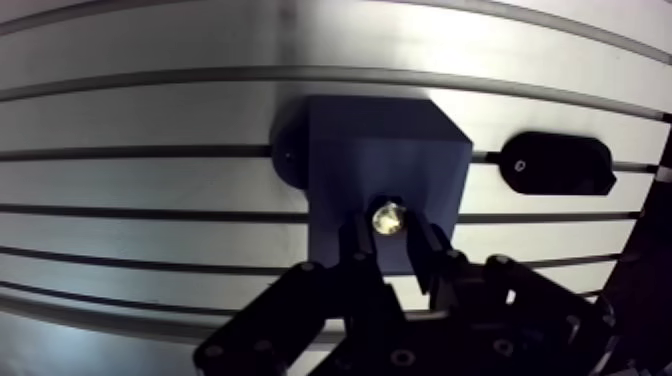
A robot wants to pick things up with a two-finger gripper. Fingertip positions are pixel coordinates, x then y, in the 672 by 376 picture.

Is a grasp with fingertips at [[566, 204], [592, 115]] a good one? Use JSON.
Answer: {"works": true}

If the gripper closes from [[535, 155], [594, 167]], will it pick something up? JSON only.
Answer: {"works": false, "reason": "slips"}

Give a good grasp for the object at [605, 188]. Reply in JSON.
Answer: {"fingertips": [[561, 198], [571, 121]]}

